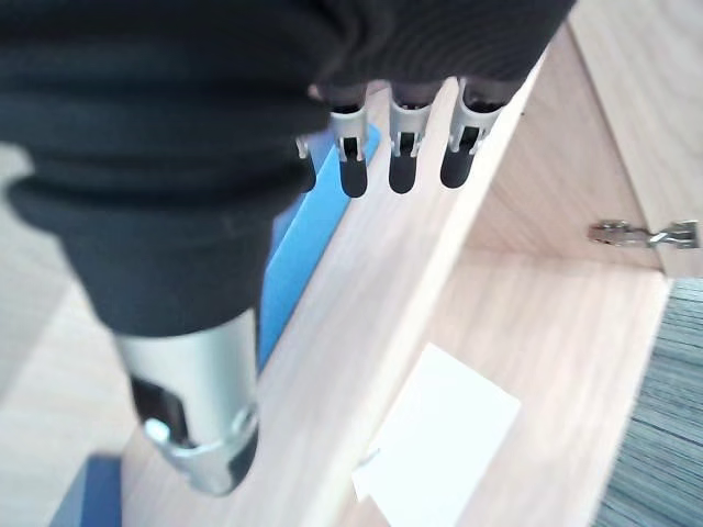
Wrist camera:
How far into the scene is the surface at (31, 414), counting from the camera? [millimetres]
372
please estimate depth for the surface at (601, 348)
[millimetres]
361
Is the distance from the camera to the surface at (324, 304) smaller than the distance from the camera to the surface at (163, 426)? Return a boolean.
false
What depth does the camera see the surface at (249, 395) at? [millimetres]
79
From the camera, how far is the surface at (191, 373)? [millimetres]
67
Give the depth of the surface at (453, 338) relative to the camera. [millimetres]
457
